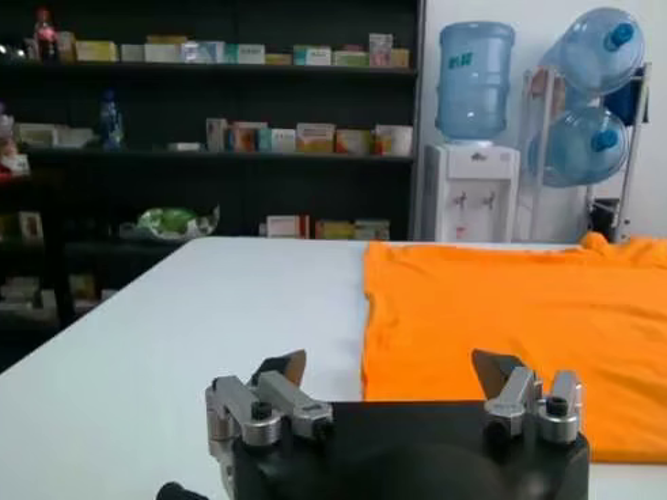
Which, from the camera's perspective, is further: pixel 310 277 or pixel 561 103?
pixel 561 103

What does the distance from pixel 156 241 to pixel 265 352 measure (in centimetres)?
160.6

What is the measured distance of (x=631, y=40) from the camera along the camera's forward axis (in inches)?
52.46

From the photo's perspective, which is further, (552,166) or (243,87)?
(243,87)

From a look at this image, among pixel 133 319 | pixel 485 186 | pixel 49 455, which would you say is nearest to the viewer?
pixel 49 455

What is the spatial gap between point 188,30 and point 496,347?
1.90 meters

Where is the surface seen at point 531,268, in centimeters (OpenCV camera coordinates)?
(26.9, 2.5, 58.1)

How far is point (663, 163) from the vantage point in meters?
1.89

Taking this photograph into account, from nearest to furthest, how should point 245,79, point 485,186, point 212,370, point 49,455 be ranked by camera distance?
point 49,455
point 212,370
point 485,186
point 245,79

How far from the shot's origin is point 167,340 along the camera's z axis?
16.23 inches

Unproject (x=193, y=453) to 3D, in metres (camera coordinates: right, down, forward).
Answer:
(-0.083, 0.122, 0.273)

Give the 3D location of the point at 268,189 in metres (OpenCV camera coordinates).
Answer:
(-0.280, -0.264, 1.992)

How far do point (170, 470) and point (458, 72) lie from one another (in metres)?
1.58

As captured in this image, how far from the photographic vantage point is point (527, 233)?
199.1 centimetres

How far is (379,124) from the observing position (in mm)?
1889

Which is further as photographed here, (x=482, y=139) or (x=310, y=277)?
(x=482, y=139)

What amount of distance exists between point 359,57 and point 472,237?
0.81 meters

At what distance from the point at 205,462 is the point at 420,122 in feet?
5.68

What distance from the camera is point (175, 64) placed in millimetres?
1661

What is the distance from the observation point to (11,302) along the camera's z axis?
209.8cm

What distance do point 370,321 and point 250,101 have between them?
1686 millimetres

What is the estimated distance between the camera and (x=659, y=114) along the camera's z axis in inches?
71.98

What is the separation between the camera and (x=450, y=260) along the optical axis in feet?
2.03
